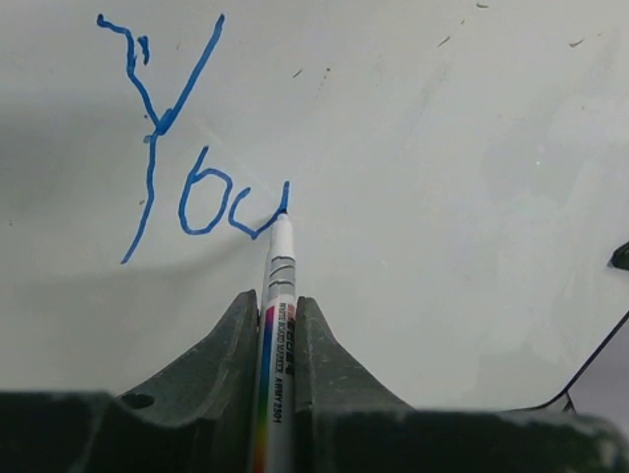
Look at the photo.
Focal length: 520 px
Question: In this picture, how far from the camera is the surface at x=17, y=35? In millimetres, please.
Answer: Roughly 134 millimetres from the viewpoint.

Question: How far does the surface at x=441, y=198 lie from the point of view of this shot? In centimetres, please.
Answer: About 23.1 centimetres from the camera.

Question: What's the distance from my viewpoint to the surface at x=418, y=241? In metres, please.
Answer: 0.242 metres from the camera.

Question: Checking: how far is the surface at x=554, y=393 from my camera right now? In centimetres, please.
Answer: It's 41.0 centimetres away.

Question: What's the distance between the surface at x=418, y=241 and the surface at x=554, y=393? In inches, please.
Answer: Around 9.9 inches.

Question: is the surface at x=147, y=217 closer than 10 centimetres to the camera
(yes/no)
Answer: No.

